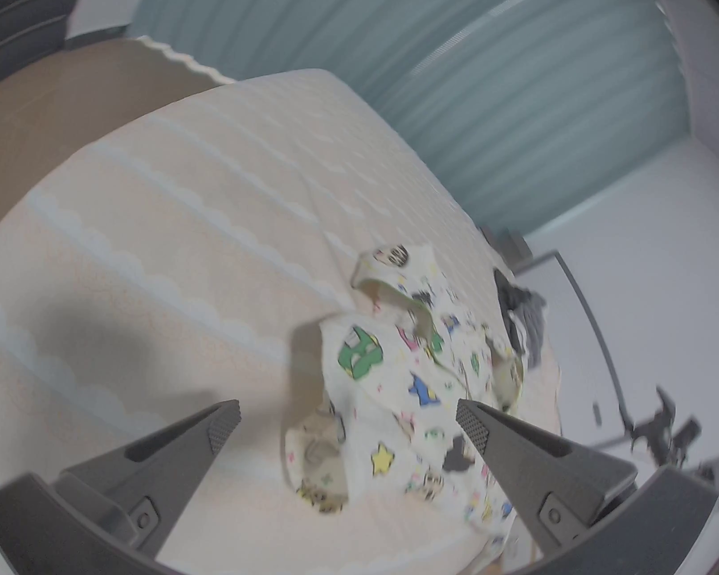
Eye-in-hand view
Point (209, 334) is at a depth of 128 mm.
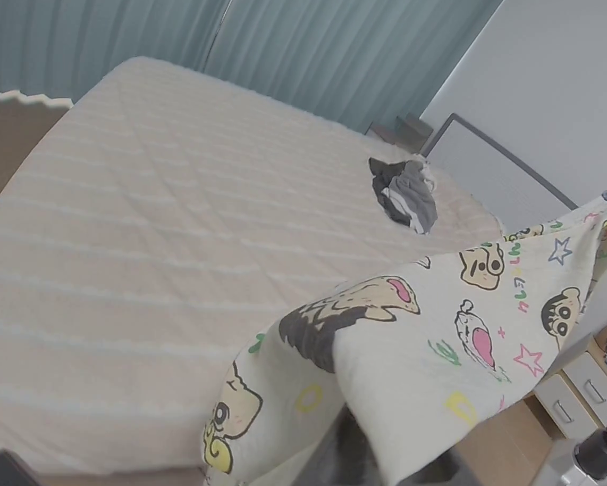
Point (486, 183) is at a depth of 1476 mm.
